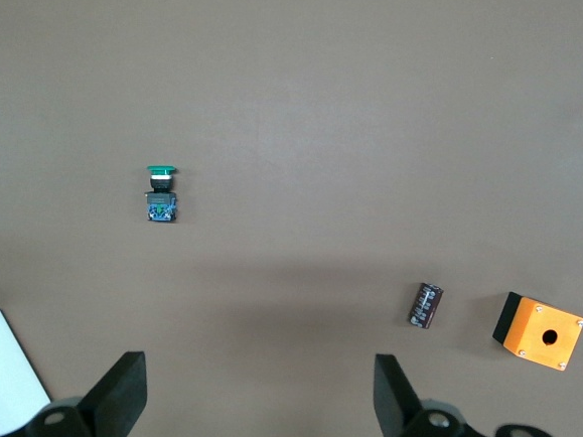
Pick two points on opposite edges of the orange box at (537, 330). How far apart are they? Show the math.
True size ≈ 7.8 cm
Edge pixels: (527, 358), (547, 305)
Size in the image = sqrt((547 - 527)^2 + (358 - 305)^2) = 57 px
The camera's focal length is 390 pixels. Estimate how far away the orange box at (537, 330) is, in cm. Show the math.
Depth = focal length * true size / size in the image = 390 * 7.8 / 57 = 53.4 cm
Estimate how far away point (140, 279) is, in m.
0.585
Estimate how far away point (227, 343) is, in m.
0.592
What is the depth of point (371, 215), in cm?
57.3
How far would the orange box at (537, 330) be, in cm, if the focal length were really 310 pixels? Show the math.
Depth = focal length * true size / size in the image = 310 * 7.8 / 57 = 42.4 cm
